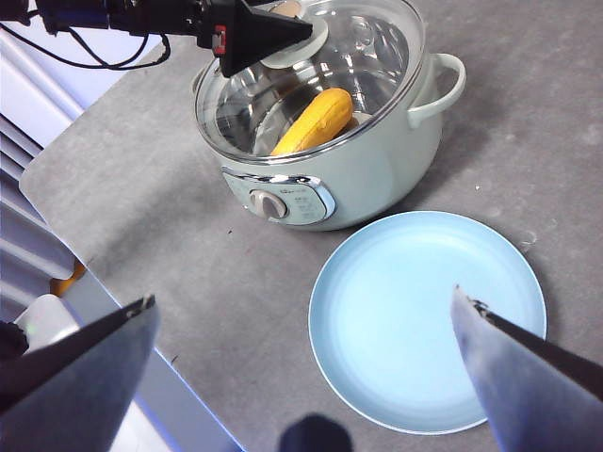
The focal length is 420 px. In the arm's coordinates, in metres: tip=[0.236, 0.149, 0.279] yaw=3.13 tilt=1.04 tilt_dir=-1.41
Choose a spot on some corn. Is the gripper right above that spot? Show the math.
Corn: at (315, 121)
Going straight down, the gripper lands at: (402, 450)
Gap right in the image ≈ -0.042 m
Gap up in the image ≈ 0.300 m
Image right, in the arm's axes = (cos(yaw), sin(yaw)) = (cos(3.13), sin(3.13)) = (-1.000, 0.012)
Image up, in the arm's axes = (-sin(yaw), cos(yaw)) = (-0.012, -1.000)
Move = gap right × image right + gap up × image up = -0.042 × (-1.000, 0.012) + 0.300 × (-0.012, -1.000) = (0.038, -0.301) m
Target = tip + move = (0.236, 0.149) + (0.038, -0.301) = (0.274, -0.152) m
Distance to move = √(0.038² + (-0.301)²) = 0.303 m
Lined up (within 0.02 m)? 0.303 ≥ 0.02, so no
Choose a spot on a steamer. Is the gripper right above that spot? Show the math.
Steamer: at (364, 169)
Going straight down, the gripper lands at: (402, 450)
Gap right in the image ≈ 0.005 m (as if seen from straight overhead; perspective puts the point's pixel left of the landing spot)
Gap up in the image ≈ 0.207 m
Image right, in the arm's axes = (cos(yaw), sin(yaw)) = (cos(3.13), sin(3.13)) = (-1.000, 0.012)
Image up, in the arm's axes = (-sin(yaw), cos(yaw)) = (-0.012, -1.000)
Move = gap right × image right + gap up × image up = 0.005 × (-1.000, 0.012) + 0.207 × (-0.012, -1.000) = (-0.007, -0.207) m
Target = tip + move = (0.236, 0.149) + (-0.007, -0.207) = (0.229, -0.058) m
Distance to move = √((-0.007)² + (-0.207)²) = 0.207 m
Lined up (within 0.02 m)? 0.207 ≥ 0.02, so no
